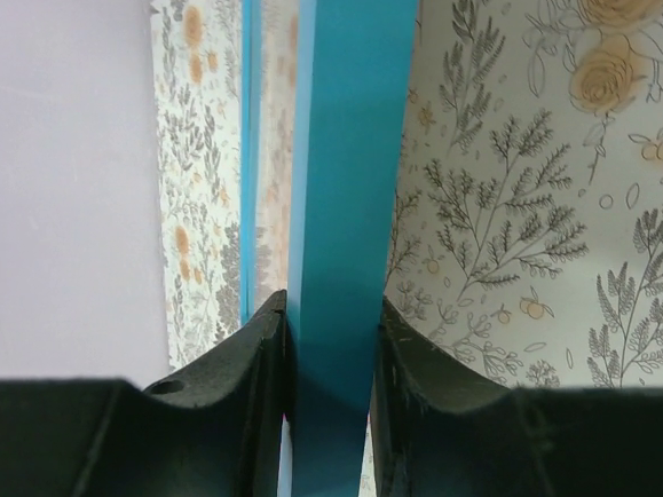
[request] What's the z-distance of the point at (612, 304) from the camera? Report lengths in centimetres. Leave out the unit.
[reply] 21.6
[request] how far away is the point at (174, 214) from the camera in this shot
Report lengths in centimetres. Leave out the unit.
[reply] 59.3
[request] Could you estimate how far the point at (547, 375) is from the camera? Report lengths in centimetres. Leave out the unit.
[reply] 24.8
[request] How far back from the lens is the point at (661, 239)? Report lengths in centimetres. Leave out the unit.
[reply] 19.6
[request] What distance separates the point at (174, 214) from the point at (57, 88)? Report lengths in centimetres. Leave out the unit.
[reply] 19.5
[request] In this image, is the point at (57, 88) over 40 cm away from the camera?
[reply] yes
